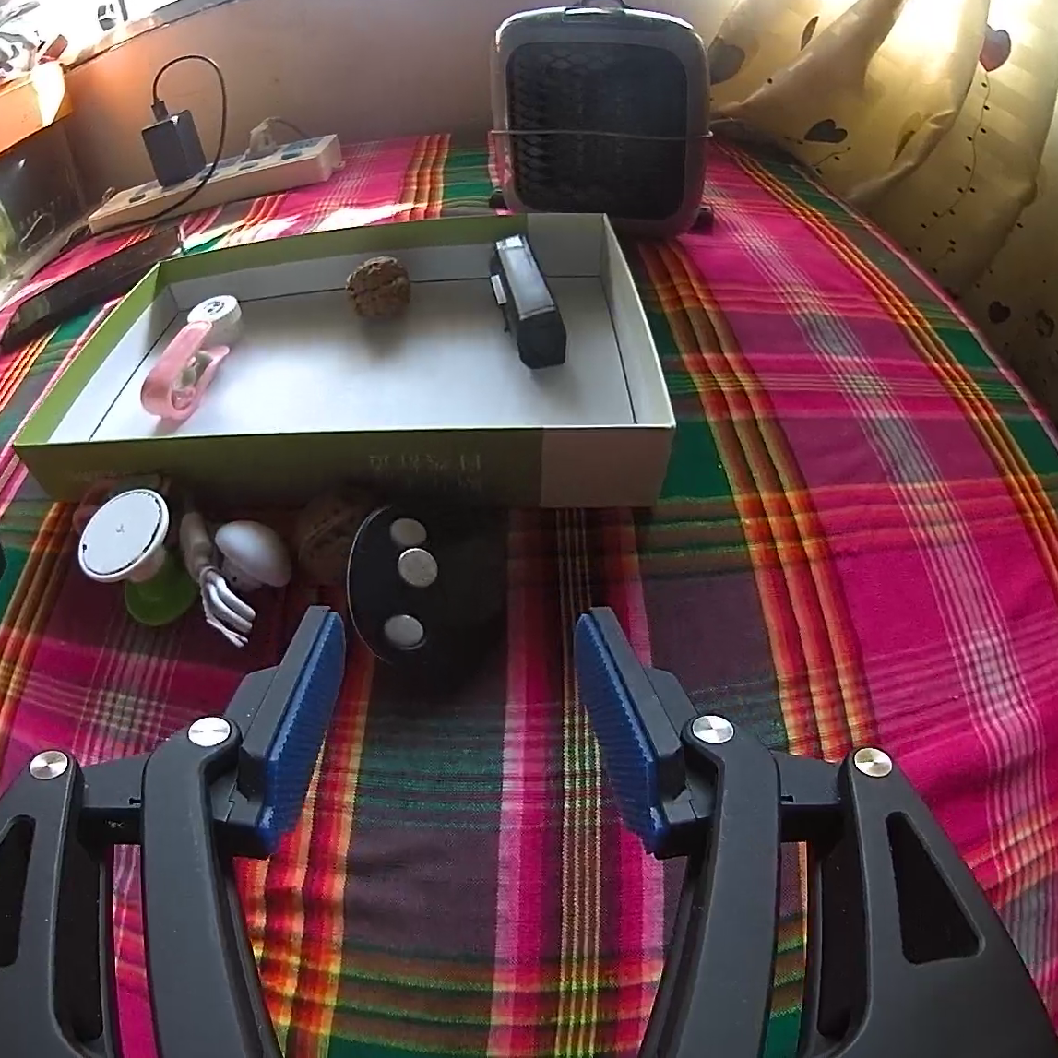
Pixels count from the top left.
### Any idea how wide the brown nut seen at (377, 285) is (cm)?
2.8 centimeters.

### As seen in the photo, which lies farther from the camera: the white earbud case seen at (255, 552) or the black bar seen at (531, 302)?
The black bar.

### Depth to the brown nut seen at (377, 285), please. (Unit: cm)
23.8 centimeters.

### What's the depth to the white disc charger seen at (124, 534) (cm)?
14.9 centimeters.

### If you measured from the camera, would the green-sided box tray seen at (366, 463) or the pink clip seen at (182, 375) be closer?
The green-sided box tray.

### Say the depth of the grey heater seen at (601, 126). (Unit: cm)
24.3 centimeters.

